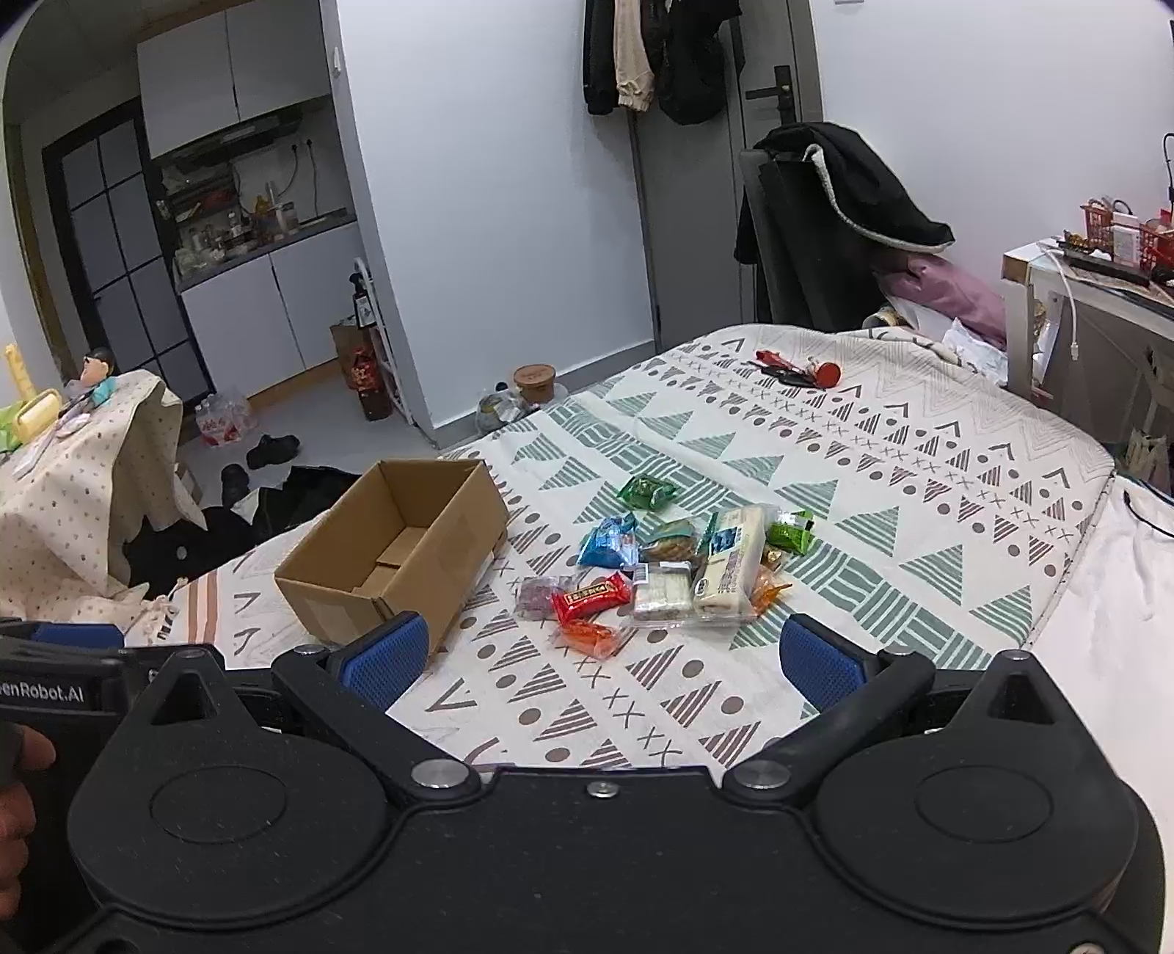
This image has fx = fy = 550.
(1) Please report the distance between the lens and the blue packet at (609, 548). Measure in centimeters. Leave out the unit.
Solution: 52.2
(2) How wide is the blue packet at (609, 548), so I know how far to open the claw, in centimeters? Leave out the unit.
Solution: 5.2
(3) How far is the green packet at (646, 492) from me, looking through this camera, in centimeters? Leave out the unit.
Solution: 59.6
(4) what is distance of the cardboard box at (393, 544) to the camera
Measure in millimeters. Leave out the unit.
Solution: 622
